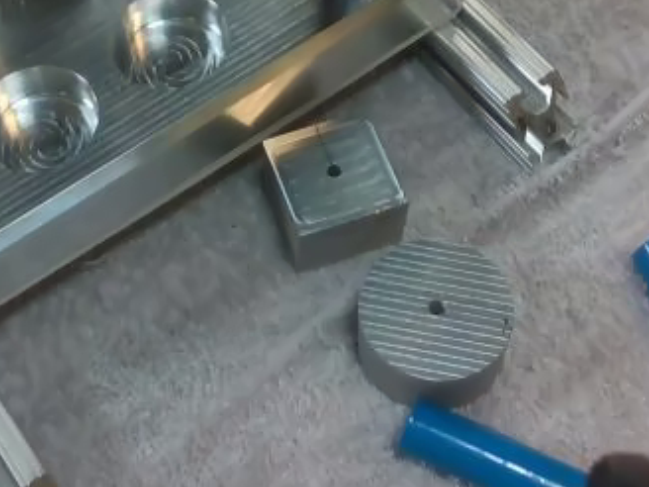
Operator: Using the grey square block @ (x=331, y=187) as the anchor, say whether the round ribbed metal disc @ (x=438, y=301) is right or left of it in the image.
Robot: right
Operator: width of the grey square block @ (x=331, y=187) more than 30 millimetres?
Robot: yes
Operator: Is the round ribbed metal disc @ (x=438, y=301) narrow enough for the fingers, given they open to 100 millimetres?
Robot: yes
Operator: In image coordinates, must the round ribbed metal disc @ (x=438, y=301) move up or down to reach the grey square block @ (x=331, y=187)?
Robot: up
